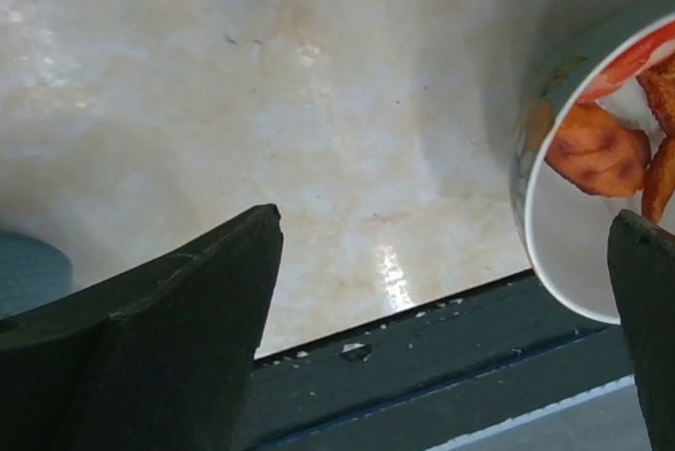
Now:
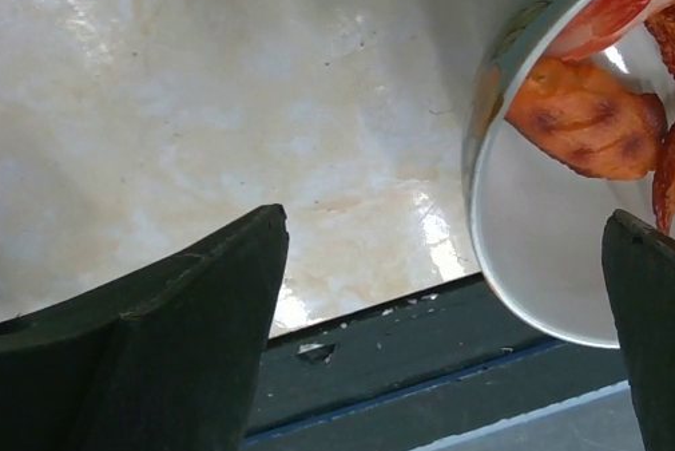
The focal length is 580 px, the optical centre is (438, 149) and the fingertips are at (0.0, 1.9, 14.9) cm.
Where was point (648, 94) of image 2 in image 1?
[637, 130]
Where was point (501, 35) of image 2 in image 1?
[547, 80]
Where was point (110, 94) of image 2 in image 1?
[228, 121]
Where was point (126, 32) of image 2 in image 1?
[250, 73]
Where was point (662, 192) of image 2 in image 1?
[649, 205]
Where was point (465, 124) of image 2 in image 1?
[513, 146]
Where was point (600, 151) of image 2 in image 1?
[603, 172]
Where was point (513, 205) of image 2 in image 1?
[537, 215]
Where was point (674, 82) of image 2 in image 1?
[655, 122]
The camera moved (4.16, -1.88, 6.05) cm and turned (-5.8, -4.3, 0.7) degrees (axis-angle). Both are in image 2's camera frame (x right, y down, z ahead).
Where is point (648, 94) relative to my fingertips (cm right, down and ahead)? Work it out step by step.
Same point in image 1: (637, 130)
Lens distortion: small
Corrected for the turn = (637, 130) rotated by (5.8, 4.3, -0.7) degrees = (688, 67)
Shift in x = 688 - 648 = 40 px
Pixels from centre = 688 - 438 = 250 px
Depth = (focal length * move right - pixels from centre * move ahead) / shift = (580 * 4.16 - 250 * 6.05) / 40 = (2412.8 - 1512.5) / 40 = 900.3 / 40 = 22.5 cm
Right of the camera = (x - centre x) * depth / focal length = (648 - 438) * 22.5 / 580 = 8.1 cm
Down from the camera = (y - centre y) * depth / focal length = (94 - 149) * 22.5 / 580 = -2.1 cm
From the fingertips = (right, down, depth) - fingertips = (8.1, -2.1, 22.5) - (0.0, 1.9, 14.9) = (8.1, -4.0, 7.6) cm
Would the fingertips close on that exact spot? no
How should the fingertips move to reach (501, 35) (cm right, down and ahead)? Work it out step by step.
Same point in image 1: (547, 80)
Lens distortion: small
Corrected for the turn = (547, 80) rotated by (5.8, 4.3, -0.7) degrees = (594, 16)
Shift in x = 594 - 501 = 93 px
Pixels from centre = 594 - 438 = 156 px
Depth = (focal length * move right - pixels from centre * move ahead) / shift = (580 * 4.16 - 156 * 6.05) / 93 = (2412.8 - 943.8) / 93 = 1469 / 93 = 15.8 cm
Right of the camera = (x - centre x) * depth / focal length = (501 - 438) * 15.8 / 580 = 1.7 cm
Down from the camera = (y - centre y) * depth / focal length = (35 - 149) * 15.8 / 580 = -3.1 cm
From the fingertips = (right, down, depth) - fingertips = (1.7, -3.1, 15.8) - (0.0, 1.9, 14.9) = (1.7, -5.0, 0.9) cm
Would the fingertips close on that exact spot? no
